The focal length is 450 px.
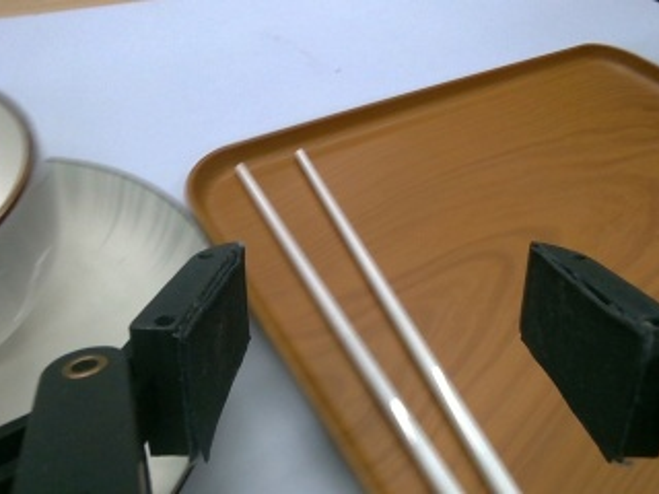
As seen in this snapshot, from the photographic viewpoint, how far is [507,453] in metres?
0.154

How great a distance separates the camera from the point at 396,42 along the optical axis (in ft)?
1.181

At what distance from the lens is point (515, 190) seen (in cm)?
24.8

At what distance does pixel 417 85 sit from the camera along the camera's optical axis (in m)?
0.317

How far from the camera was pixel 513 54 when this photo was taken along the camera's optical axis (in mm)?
365

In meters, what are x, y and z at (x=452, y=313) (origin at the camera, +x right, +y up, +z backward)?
(0.052, -0.029, -0.190)

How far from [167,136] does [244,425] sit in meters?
0.170

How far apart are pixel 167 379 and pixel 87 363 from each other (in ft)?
0.041

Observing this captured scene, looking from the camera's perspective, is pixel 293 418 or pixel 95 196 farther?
pixel 95 196

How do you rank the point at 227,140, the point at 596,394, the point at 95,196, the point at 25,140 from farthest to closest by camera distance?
1. the point at 227,140
2. the point at 95,196
3. the point at 25,140
4. the point at 596,394

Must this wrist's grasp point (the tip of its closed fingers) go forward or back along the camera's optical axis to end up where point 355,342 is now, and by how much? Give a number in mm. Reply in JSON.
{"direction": "forward", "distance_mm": 61}

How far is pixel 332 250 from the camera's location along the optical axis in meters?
0.207

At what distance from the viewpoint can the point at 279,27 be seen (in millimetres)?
357

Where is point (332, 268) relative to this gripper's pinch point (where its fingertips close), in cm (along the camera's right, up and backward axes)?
(-1.0, -0.2, -8.7)

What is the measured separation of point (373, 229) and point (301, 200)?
0.040 m

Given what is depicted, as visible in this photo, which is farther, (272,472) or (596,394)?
(272,472)

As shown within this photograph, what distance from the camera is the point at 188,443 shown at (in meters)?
0.071

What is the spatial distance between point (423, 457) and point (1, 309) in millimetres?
136

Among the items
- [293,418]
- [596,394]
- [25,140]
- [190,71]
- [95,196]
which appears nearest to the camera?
[596,394]

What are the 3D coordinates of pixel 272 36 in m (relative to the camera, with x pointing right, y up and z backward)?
(-0.044, 0.164, -0.347)

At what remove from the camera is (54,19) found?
0.333 m

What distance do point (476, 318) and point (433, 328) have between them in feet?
0.068

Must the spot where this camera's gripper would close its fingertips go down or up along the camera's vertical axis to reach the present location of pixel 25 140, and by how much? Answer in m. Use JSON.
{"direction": "up", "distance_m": 0.039}

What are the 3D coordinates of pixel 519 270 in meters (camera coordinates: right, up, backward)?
(0.090, -0.011, -0.209)

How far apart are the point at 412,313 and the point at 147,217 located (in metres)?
0.118

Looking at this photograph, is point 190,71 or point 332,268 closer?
point 332,268

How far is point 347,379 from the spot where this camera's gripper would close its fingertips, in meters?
0.068
